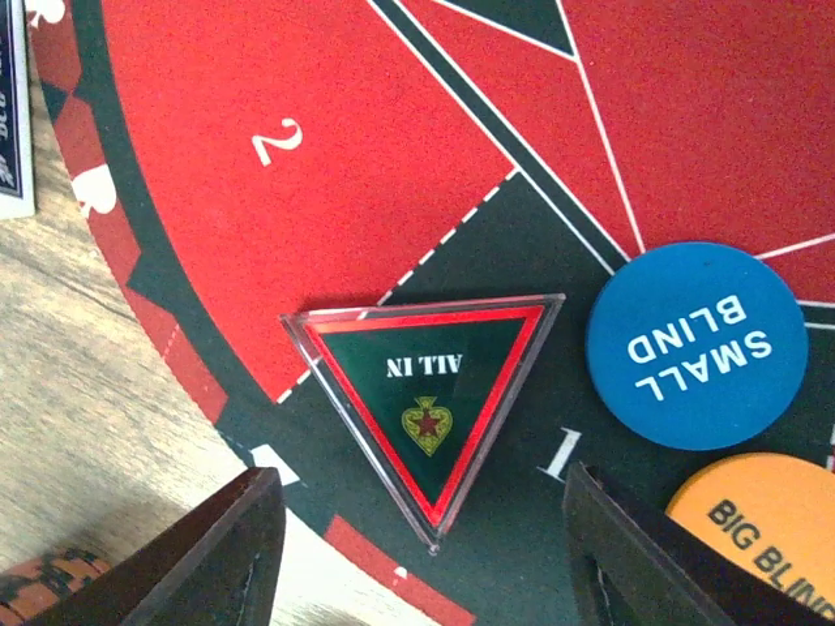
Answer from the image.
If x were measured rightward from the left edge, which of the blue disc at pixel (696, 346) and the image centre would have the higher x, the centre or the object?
the object
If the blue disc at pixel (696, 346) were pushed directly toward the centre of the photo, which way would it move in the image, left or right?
left
